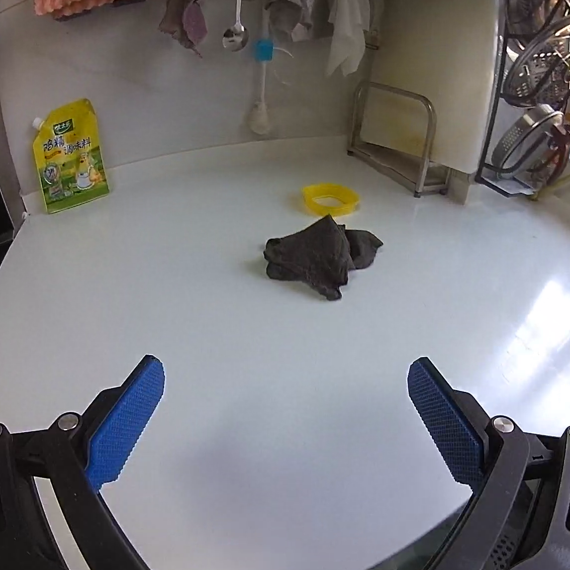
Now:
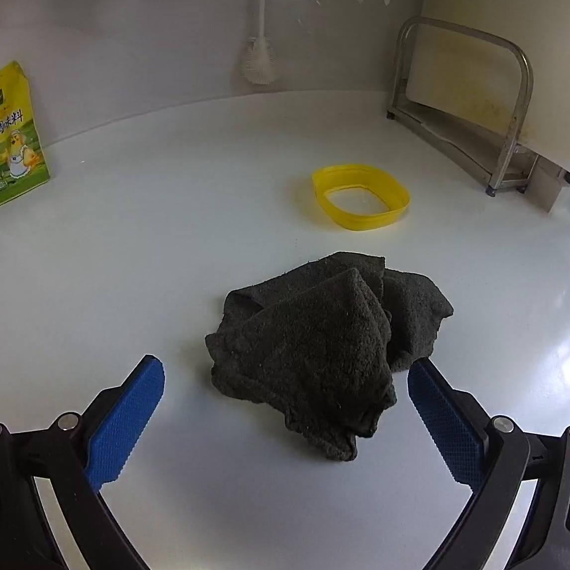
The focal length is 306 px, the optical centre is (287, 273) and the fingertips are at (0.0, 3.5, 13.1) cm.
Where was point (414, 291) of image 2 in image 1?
[360, 234]
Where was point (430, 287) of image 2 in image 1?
[369, 234]
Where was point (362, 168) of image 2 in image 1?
[330, 186]
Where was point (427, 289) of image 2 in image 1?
[367, 234]
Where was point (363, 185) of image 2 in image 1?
[331, 195]
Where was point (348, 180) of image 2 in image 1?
[322, 193]
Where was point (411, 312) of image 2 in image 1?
[359, 241]
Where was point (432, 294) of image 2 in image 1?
[370, 236]
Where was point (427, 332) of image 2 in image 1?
[368, 250]
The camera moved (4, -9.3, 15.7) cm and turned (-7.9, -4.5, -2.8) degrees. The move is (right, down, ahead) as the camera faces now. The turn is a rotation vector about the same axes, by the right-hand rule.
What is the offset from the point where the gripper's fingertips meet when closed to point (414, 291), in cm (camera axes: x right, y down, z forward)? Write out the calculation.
Same point in image 1: (360, 234)
Lens distortion: small
Without the rotation = (360, 234) rotated by (7.9, 4.5, 2.8) degrees = (391, 193)
Disparity in y = 193 - 291 = -98 px
Pixels from centre = 193 - 273 = -80 px
Depth = (focal length * move down - pixels from centre * move ahead) / disparity = (306 * (-9.3) - (-80) * 15.7) / (-98) = (-2845.8 - (-1256)) / (-98) = -1589.8 / (-98) = 16.2 cm
Right of the camera ~ 7.2 cm
Down from the camera ~ 1.0 cm
From the fingertips = (right, down, depth) - fingertips = (7.2, 1.0, 16.2) - (0.0, 3.5, 13.1) = (7.2, -2.5, 3.1) cm
Is that point where the fingertips would close? no
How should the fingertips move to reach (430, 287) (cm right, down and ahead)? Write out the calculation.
Same point in image 1: (369, 234)
Lens distortion: large, but it has little effect on this depth
Without the rotation = (369, 234) rotated by (7.9, 4.5, 2.8) degrees = (401, 193)
Disparity in y = 193 - 287 = -94 px
Pixels from centre = 193 - 273 = -80 px
Depth = (focal length * move down - pixels from centre * move ahead) / disparity = (306 * (-9.3) - (-80) * 15.7) / (-94) = (-2845.8 - (-1256)) / (-94) = -1589.8 / (-94) = 16.9 cm
Right of the camera ~ 8.6 cm
Down from the camera ~ 0.9 cm
From the fingertips = (right, down, depth) - fingertips = (8.6, 0.9, 16.9) - (0.0, 3.5, 13.1) = (8.6, -2.6, 3.8) cm
Is that point where the fingertips would close? no
